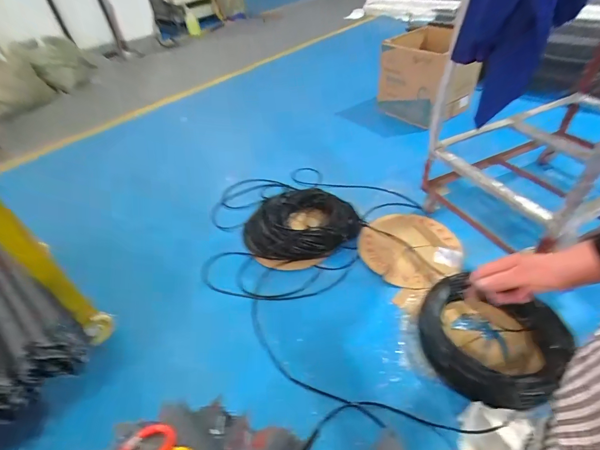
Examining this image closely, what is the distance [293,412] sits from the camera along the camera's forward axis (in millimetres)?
1086

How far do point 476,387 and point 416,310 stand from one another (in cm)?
35.0

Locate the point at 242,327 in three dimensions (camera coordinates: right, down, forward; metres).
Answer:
(-0.235, 0.420, 1.347)

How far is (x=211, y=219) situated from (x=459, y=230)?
1254mm

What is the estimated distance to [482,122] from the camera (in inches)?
50.64

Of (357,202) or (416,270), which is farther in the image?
(357,202)

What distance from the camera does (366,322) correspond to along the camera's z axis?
1.315 meters

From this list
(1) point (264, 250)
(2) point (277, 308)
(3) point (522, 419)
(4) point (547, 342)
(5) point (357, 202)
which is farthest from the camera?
(5) point (357, 202)

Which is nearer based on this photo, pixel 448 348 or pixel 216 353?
pixel 448 348

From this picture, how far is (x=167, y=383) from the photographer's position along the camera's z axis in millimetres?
1176

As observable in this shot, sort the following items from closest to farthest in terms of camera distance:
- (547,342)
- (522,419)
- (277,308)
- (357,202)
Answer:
(522,419) < (547,342) < (277,308) < (357,202)

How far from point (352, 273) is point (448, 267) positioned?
0.428 metres

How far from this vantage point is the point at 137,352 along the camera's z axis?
1.259m

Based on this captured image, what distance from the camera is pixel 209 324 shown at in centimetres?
136.7

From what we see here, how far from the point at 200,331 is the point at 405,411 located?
2.696 feet

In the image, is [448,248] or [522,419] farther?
[448,248]

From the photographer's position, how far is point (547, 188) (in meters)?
1.870

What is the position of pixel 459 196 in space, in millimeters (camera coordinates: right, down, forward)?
(780, -139, 1601)

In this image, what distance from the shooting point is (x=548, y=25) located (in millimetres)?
1025

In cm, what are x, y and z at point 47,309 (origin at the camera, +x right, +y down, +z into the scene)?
(-71.1, 23.9, 92.4)

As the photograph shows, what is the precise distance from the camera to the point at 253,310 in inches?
54.93

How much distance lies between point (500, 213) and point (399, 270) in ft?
1.916

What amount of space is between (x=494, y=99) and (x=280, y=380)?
51.80 inches
